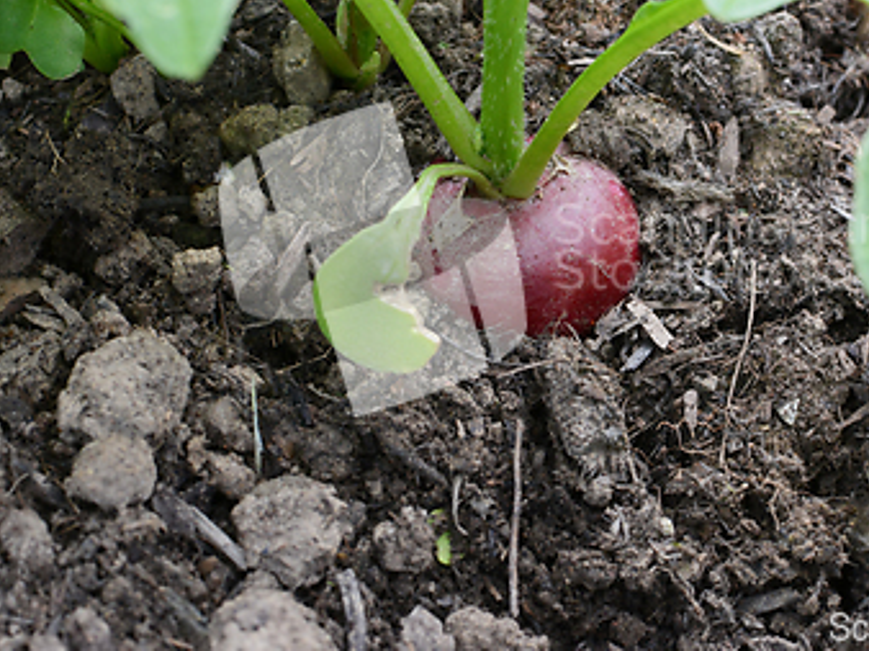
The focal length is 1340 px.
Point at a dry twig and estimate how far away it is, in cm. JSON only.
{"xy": [739, 361], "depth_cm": 19.0}
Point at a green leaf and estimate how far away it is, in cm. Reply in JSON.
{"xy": [379, 289], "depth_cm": 16.7}
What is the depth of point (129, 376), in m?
0.170
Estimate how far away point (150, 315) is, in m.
0.183
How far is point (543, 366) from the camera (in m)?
0.183
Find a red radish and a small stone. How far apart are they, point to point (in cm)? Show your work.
Red radish: at (546, 248), depth ≈ 18.8 cm
Small stone: at (127, 389), depth ≈ 16.9 cm
Difference across the image ≈ 5.6 cm
Depth difference = 18.8 − 16.9 = 1.9 cm
Total distance = √(difference across the image² + depth difference²) = √(5.6² + 1.9²) = 5.9 cm
